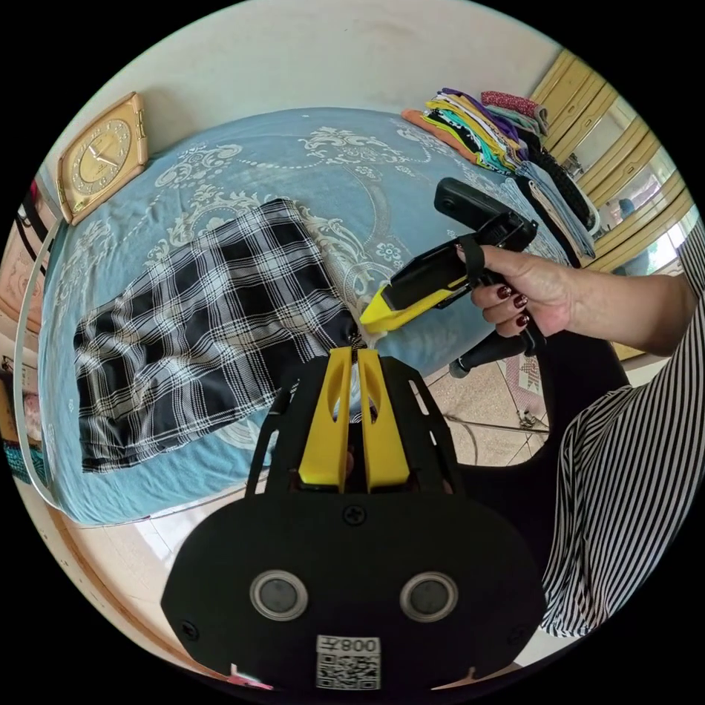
Q1. In terms of distance to the camera, which is greater: the surface at column 326, row 438 or the surface at column 502, row 354? Answer in a sentence.
A1. Comparing how far the surface at column 326, row 438 and the surface at column 502, row 354 are from the camera, the farther is the surface at column 502, row 354.

Q2. Give me the depth of the surface at column 201, row 448. Round it. Answer in a sentence.
A2. In camera coordinates, the surface at column 201, row 448 has a depth of 22 cm.

Q3. Say how far the checkered pants at column 210, row 322 is from the surface at column 201, row 448. Round it. Answer in a sentence.
A3. Going straight from the checkered pants at column 210, row 322 to the surface at column 201, row 448 covers 17 cm.

